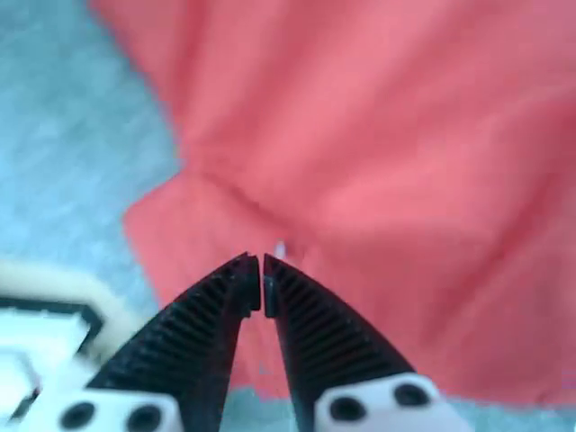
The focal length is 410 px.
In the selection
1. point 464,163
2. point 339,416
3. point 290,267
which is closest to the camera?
point 339,416

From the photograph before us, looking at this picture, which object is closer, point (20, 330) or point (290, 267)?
point (290, 267)

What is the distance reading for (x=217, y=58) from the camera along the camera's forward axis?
136 millimetres

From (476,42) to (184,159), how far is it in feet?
0.353

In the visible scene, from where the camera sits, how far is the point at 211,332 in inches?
3.82

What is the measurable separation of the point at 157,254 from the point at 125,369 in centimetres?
9.3

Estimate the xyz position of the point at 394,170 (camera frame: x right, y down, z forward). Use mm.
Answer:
(41, -15, 151)

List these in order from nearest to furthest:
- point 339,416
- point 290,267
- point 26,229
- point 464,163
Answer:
point 339,416, point 290,267, point 464,163, point 26,229

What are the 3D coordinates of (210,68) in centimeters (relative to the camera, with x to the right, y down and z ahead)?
(-2.5, -4.8, 13.8)

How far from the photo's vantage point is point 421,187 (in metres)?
0.153

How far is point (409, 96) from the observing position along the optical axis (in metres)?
0.139

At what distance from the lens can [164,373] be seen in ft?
0.276

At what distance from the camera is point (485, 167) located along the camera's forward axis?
14.9cm

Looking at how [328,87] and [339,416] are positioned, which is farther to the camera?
[328,87]

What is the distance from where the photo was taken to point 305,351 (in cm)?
9.2

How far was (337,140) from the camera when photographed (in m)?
0.146

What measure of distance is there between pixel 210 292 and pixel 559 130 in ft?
0.421

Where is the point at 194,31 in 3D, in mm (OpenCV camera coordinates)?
(-29, -58, 133)

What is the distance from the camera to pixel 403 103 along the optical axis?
0.460ft

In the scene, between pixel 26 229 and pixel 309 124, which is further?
pixel 26 229

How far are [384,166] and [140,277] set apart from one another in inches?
4.47

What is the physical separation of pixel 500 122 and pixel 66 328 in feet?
0.640

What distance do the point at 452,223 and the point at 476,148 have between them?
0.097 ft
